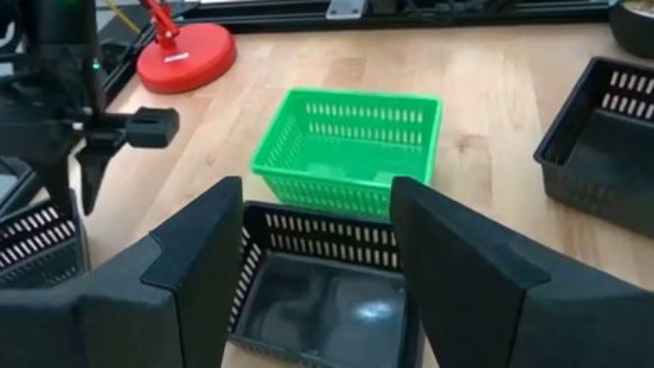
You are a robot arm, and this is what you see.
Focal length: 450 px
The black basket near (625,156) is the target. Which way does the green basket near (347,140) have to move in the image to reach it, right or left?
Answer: right
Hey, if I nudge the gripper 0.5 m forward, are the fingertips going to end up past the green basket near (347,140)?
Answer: yes
